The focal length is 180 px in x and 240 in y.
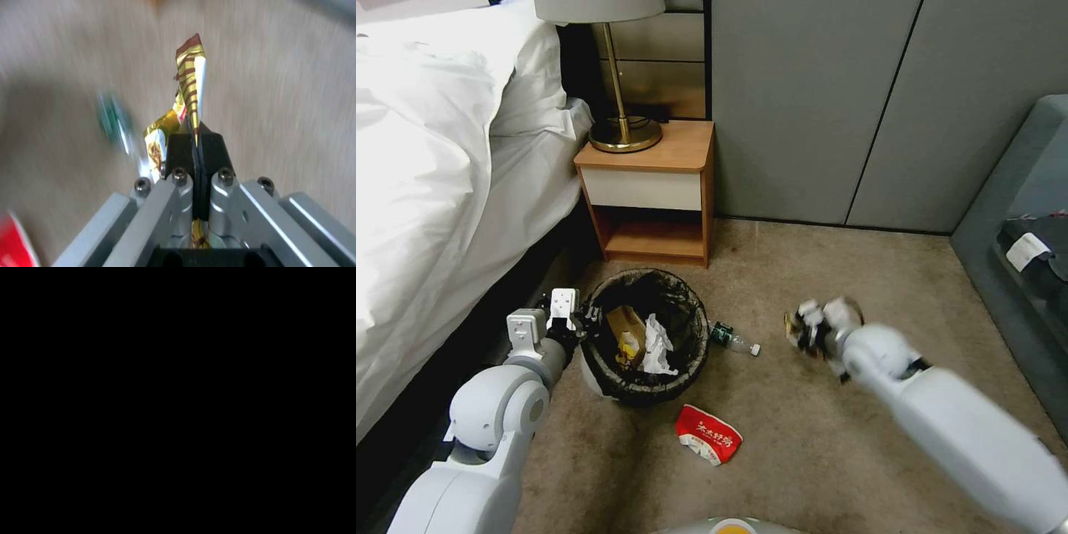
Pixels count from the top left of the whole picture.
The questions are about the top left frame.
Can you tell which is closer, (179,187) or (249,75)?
(179,187)

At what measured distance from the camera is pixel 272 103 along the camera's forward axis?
16.95 inches

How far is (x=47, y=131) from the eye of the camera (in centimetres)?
37.5

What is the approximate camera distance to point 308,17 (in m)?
0.534

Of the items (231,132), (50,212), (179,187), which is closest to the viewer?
(179,187)

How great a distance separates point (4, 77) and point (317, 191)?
0.709 metres

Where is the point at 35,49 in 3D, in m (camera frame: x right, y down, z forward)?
(-0.350, -0.152, 0.434)

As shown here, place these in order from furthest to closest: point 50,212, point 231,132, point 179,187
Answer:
point 231,132, point 50,212, point 179,187

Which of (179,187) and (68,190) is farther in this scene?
(68,190)

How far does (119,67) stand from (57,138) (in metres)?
0.177

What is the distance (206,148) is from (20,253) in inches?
14.65

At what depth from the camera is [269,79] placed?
1.483ft

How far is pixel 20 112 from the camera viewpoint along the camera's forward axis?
1.259 ft

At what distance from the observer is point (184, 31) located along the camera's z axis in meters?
0.481

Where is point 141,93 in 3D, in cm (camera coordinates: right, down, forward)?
(-8.7, -6.8, 41.3)

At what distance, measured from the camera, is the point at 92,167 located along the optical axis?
0.354m

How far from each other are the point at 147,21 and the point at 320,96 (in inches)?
18.48

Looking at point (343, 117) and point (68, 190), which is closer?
point (68, 190)

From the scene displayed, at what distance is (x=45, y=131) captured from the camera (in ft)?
1.231

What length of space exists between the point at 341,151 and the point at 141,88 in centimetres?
46.9

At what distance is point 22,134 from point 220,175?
0.445 m

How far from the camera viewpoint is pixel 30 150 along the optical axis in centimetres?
36.1

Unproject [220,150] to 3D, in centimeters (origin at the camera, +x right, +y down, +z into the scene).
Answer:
(2.5, 0.8, 11.1)
